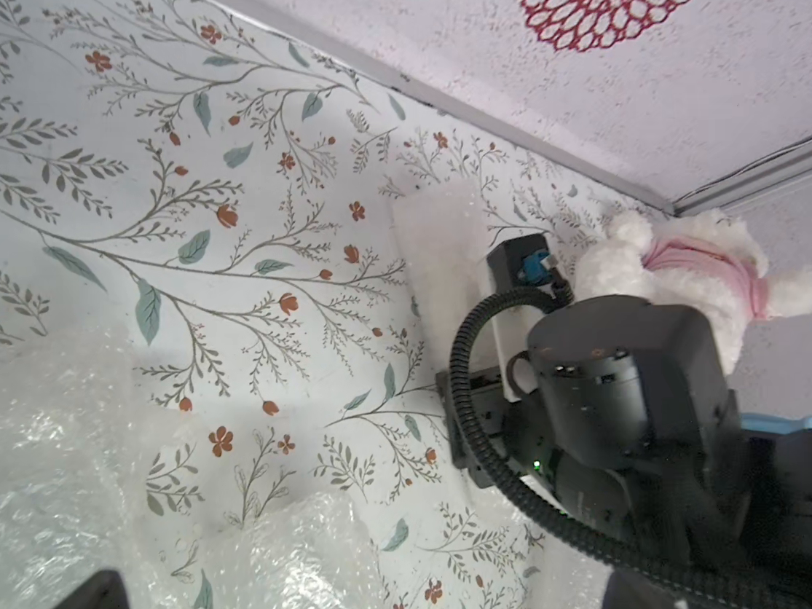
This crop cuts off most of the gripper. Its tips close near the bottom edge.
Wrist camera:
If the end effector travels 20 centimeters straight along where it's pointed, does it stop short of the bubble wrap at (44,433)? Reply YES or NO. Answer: NO
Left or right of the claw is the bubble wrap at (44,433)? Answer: left
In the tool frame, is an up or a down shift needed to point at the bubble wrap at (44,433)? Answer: down
